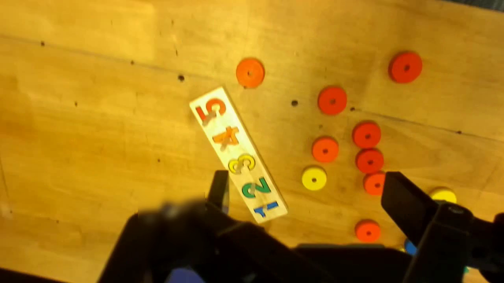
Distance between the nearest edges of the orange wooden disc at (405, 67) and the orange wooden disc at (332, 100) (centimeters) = 6 cm
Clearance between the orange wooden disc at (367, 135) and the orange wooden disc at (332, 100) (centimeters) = 3 cm
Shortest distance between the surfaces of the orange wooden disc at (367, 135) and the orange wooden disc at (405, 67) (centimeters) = 6 cm
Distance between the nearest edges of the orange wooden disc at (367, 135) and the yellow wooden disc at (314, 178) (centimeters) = 6 cm
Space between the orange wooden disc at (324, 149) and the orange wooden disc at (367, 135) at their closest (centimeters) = 2 cm
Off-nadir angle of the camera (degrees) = 23 deg
